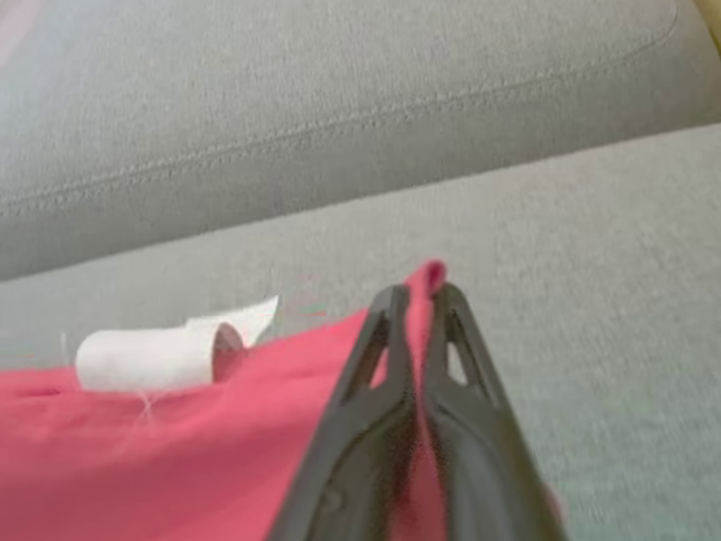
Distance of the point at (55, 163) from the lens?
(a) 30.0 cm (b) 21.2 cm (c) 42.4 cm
c
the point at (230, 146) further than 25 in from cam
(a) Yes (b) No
b
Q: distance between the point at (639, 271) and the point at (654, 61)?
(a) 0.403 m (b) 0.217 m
b
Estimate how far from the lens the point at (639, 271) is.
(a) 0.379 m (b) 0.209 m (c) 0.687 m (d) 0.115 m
b
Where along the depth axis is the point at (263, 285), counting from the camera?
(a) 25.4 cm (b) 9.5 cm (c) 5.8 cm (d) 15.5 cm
a
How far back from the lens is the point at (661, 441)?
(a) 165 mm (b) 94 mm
a
